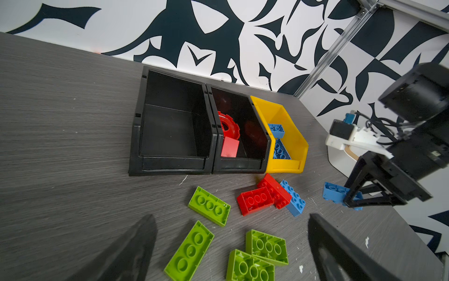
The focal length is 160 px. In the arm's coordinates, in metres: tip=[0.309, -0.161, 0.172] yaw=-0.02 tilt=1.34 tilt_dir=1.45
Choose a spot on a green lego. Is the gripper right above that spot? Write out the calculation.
Green lego: pixel (183, 264)
Going straight down, the gripper lands at: (174, 275)
Offset right in the image ≈ 0.008 m
Offset up in the image ≈ 0.010 m
Image right, in the arm's axes = (cos(yaw), sin(yaw)) = (cos(-0.02), sin(-0.02)) = (1.000, -0.020)
Image up, in the arm's axes = (-sin(yaw), cos(yaw)) = (0.020, 1.000)
Move = offset right × image right + offset up × image up = 0.008 × (1.000, -0.020) + 0.010 × (0.020, 1.000) = (0.008, 0.010) m
Goal = tip + move = (0.309, -0.161) + (0.008, 0.010) = (0.317, -0.151) m
Length of the move = √(0.008² + 0.010²) = 0.013 m
Lined up (within 0.02 m)? 0.013 < 0.02, so yes
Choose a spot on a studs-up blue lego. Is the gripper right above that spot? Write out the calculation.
Studs-up blue lego: pixel (334, 192)
Going straight down, the gripper lands at: (174, 275)
Offset right in the image ≈ 0.262 m
Offset up in the image ≈ 0.122 m
Image right, in the arm's axes = (cos(yaw), sin(yaw)) = (cos(-0.02), sin(-0.02)) = (1.000, -0.020)
Image up, in the arm's axes = (-sin(yaw), cos(yaw)) = (0.020, 1.000)
Move = offset right × image right + offset up × image up = 0.262 × (1.000, -0.020) + 0.122 × (0.020, 1.000) = (0.264, 0.117) m
Goal = tip + move = (0.309, -0.161) + (0.264, 0.117) = (0.573, -0.044) m
Length of the move = √(0.264² + 0.117²) = 0.289 m
Lined up (within 0.02 m)? 0.289 ≥ 0.02, so no
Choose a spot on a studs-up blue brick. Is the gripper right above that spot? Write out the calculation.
Studs-up blue brick: pixel (297, 205)
Going straight down, the gripper lands at: (174, 275)
Offset right in the image ≈ 0.223 m
Offset up in the image ≈ 0.119 m
Image right, in the arm's axes = (cos(yaw), sin(yaw)) = (cos(-0.02), sin(-0.02)) = (1.000, -0.020)
Image up, in the arm's axes = (-sin(yaw), cos(yaw)) = (0.020, 1.000)
Move = offset right × image right + offset up × image up = 0.223 × (1.000, -0.020) + 0.119 × (0.020, 1.000) = (0.225, 0.115) m
Goal = tip + move = (0.309, -0.161) + (0.225, 0.115) = (0.534, -0.046) m
Length of the move = √(0.225² + 0.115²) = 0.253 m
Lined up (within 0.02 m)? 0.253 ≥ 0.02, so no
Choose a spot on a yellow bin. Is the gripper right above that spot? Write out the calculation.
Yellow bin: pixel (273, 114)
Going straight down, the gripper lands at: (174, 275)
Offset right in the image ≈ 0.186 m
Offset up in the image ≈ 0.342 m
Image right, in the arm's axes = (cos(yaw), sin(yaw)) = (cos(-0.02), sin(-0.02)) = (1.000, -0.020)
Image up, in the arm's axes = (-sin(yaw), cos(yaw)) = (0.020, 1.000)
Move = offset right × image right + offset up × image up = 0.186 × (1.000, -0.020) + 0.342 × (0.020, 1.000) = (0.193, 0.338) m
Goal = tip + move = (0.309, -0.161) + (0.193, 0.338) = (0.502, 0.177) m
Length of the move = √(0.193² + 0.338²) = 0.389 m
Lined up (within 0.02 m)? 0.389 ≥ 0.02, so no
